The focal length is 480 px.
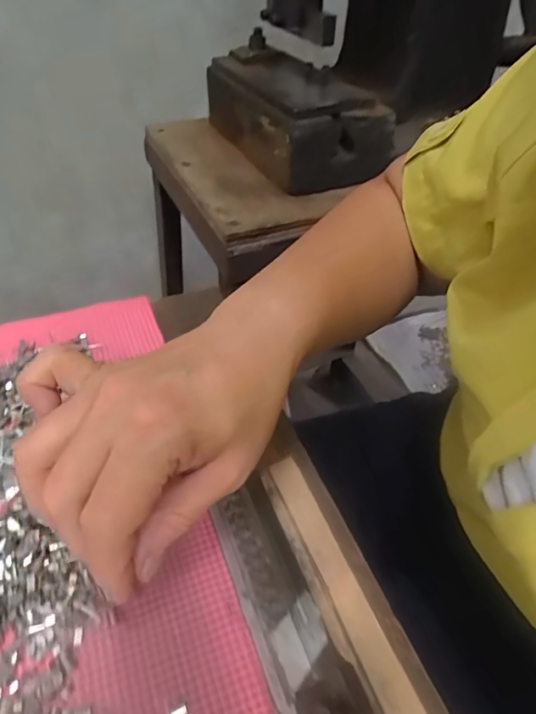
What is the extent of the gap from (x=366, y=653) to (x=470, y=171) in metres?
0.257

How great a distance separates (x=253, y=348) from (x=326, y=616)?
0.133 m

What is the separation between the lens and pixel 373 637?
22.2cm

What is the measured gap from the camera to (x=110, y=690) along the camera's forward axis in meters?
0.196

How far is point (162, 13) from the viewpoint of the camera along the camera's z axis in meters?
0.811

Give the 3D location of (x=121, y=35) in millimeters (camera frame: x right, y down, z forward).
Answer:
(-243, -534, 798)

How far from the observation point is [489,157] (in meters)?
0.268

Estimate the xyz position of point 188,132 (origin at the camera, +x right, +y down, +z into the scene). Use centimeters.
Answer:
(-10.7, -30.2, 64.7)

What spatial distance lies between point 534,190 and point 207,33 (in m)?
0.973

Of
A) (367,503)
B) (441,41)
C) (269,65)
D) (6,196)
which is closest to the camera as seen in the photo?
(367,503)

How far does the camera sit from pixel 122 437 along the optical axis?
0.172m

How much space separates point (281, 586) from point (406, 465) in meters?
0.288

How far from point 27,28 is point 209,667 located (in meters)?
0.927

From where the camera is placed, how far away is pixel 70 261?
1060mm

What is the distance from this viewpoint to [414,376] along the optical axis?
0.684 metres

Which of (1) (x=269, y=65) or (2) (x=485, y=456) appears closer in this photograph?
(2) (x=485, y=456)

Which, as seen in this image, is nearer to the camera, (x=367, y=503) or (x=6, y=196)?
(x=367, y=503)

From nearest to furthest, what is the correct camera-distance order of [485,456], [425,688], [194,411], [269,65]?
[194,411] → [425,688] → [485,456] → [269,65]

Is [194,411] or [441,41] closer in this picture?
[194,411]

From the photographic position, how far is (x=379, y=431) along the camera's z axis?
493 mm

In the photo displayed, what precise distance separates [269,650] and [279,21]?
549mm

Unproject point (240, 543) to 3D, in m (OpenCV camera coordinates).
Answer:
(-0.013, 0.089, 0.228)

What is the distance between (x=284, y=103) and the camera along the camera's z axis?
1.647ft
